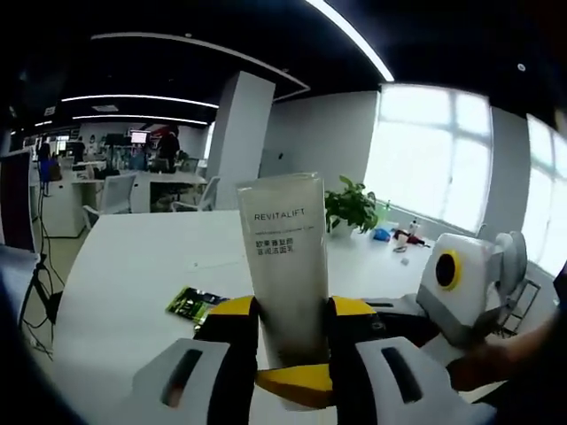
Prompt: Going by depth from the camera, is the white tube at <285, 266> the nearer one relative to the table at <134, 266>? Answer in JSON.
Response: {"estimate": true}

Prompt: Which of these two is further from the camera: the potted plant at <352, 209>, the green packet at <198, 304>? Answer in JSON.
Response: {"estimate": "potted plant"}

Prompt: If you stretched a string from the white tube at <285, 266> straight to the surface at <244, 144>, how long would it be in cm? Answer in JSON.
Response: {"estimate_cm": 313.8}

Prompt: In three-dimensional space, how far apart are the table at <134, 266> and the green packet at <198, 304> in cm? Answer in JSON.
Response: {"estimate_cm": 28.3}

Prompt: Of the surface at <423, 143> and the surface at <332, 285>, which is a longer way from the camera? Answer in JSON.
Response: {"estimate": "surface at <423, 143>"}

